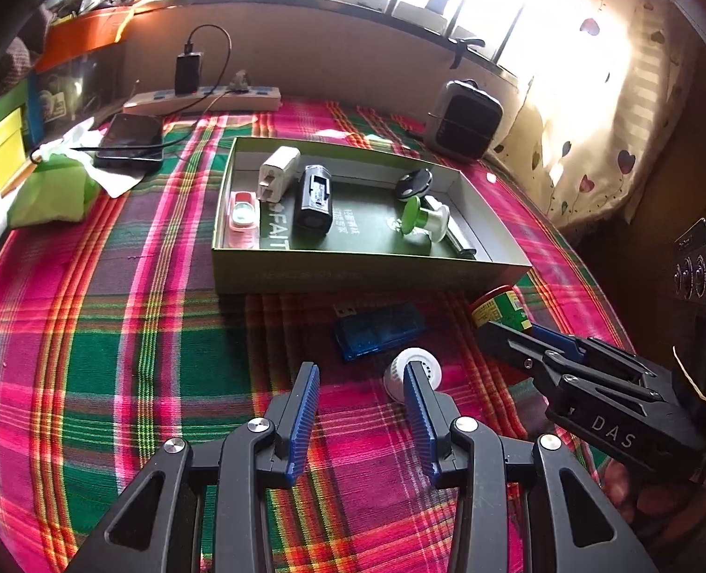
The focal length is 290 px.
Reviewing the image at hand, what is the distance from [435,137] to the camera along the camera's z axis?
1.331 ft

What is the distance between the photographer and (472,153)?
0.421 meters

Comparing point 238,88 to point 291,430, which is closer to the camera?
point 291,430

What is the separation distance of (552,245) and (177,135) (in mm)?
535

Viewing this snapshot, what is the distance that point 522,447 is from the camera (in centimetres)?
6.6

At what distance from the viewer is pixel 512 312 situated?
14.7cm

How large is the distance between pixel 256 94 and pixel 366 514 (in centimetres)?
48.9

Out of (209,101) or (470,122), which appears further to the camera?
(470,122)

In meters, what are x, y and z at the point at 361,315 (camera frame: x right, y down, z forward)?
(0.005, 0.016, 0.159)

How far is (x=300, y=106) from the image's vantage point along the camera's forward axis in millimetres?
416

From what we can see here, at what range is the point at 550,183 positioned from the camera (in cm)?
53.7

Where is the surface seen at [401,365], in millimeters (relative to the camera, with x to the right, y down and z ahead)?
(25, 40, 139)

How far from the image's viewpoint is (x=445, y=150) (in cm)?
42.0

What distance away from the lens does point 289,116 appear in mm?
368

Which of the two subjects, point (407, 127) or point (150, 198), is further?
point (407, 127)

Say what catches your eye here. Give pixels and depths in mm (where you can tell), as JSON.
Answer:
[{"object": "power strip", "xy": [201, 104], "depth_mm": 316}, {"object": "green shallow box", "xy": [360, 271], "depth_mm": 165}, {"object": "blue card reader", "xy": [379, 331], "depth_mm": 155}, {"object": "black speaker", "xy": [698, 264]}, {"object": "white round cap", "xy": [397, 371]}]

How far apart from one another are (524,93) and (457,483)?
770mm

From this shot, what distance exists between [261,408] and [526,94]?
30.45 inches
